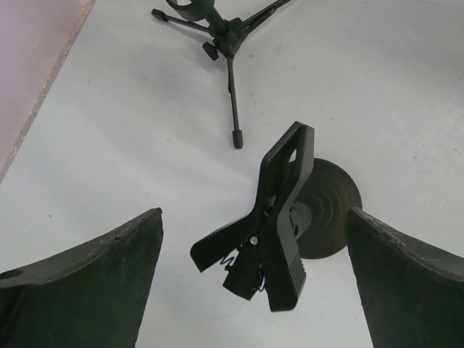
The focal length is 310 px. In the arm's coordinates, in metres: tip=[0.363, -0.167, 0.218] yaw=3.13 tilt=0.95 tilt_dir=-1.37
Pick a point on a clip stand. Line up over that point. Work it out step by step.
Clip stand: pixel (266, 232)
Going straight down, the gripper lands at: (253, 214)
Gap right in the picture ~ 0.011 m
Gap up in the picture ~ -0.006 m
Picture right, in the arm's axes = (cos(yaw), sin(yaw)) = (cos(3.13), sin(3.13)) = (-1.000, 0.012)
Picture up, in the arm's axes = (-sin(yaw), cos(yaw)) = (-0.012, -1.000)
Move = gap right * picture right + gap up * picture up = 0.011 * (-1.000, 0.012) + (-0.006) * (-0.012, -1.000) = (-0.011, 0.006) m
New position = tip + move = (0.363, -0.167) + (-0.011, 0.006) = (0.352, -0.161) m
Distance to move = sqrt((-0.011)**2 + 0.006**2) = 0.013 m
Already lined up (within 0.02 m)? 0.013 < 0.02, so yes
